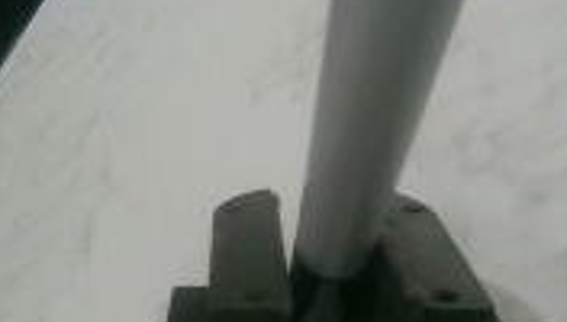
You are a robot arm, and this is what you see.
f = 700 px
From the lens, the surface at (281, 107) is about one hundred fifty-eight millimetres away.
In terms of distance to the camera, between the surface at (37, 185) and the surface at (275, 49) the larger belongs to the surface at (37, 185).
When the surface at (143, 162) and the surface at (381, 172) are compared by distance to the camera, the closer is the surface at (381, 172).
